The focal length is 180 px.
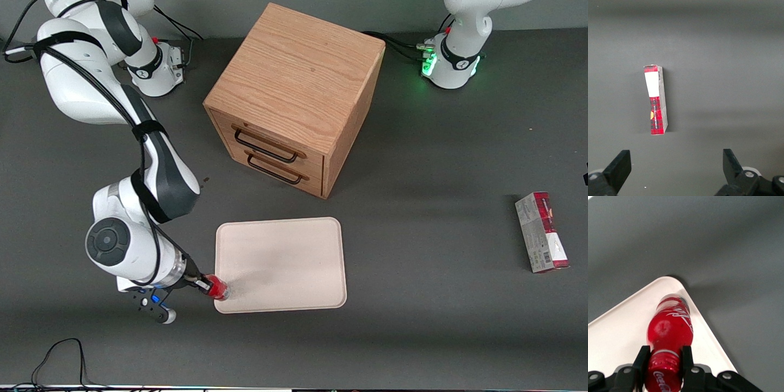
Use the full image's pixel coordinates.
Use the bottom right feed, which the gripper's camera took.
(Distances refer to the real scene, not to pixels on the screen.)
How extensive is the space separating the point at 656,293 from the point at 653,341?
182mm

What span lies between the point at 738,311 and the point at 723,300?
3.4 cm

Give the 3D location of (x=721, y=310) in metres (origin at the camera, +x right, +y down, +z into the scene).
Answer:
(0.063, 0.030, 0.337)

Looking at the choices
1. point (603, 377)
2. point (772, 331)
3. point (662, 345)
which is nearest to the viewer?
point (603, 377)

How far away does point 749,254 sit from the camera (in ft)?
1.053

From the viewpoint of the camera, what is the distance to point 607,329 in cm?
35.0

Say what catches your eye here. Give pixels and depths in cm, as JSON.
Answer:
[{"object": "cream-white tray", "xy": [607, 341], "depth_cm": 35.4}, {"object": "small red coke bottle", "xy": [670, 328], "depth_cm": 17.3}]

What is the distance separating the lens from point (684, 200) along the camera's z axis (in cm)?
31.2

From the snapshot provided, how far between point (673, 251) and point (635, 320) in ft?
0.484

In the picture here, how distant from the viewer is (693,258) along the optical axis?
0.326 meters

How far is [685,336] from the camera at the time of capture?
17.4 cm

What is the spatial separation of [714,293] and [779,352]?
0.162 m

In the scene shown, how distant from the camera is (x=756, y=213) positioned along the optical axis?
0.311 meters

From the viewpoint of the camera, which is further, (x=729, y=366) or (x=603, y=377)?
(x=729, y=366)

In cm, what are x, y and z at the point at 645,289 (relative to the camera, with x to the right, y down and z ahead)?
(-7.6, -0.9, 33.5)

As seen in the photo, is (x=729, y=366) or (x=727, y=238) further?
(x=729, y=366)

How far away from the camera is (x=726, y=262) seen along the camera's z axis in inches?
12.78

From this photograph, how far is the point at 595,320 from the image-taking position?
0.347 meters
